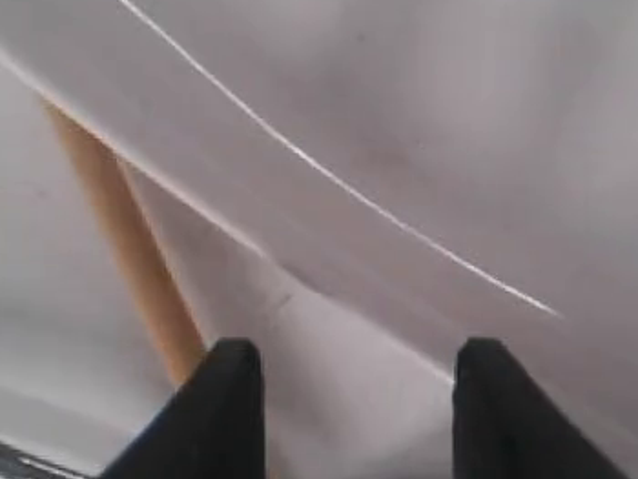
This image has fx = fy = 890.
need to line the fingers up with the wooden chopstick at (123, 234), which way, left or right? left
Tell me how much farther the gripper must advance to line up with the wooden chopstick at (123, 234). 34 mm
